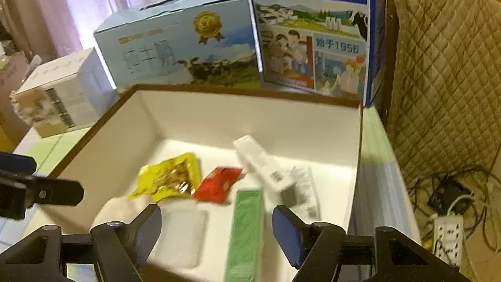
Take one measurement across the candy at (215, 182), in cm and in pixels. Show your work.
True size ≈ 3.6 cm
Endpoints: (206, 177), (229, 190)
Size in pixels = √((229 - 206)² + (190 - 177)²) = 26 px
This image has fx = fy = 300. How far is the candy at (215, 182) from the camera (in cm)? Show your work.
Depth = focal length × true size / size in pixels = 300 × 3.6 / 26 = 41.5 cm
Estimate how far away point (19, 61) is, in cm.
119.1
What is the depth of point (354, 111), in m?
0.322
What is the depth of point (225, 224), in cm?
37.0
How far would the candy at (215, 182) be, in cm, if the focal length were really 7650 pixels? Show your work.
Depth = focal length × true size / size in pixels = 7650 × 3.6 / 26 = 1059.2 cm
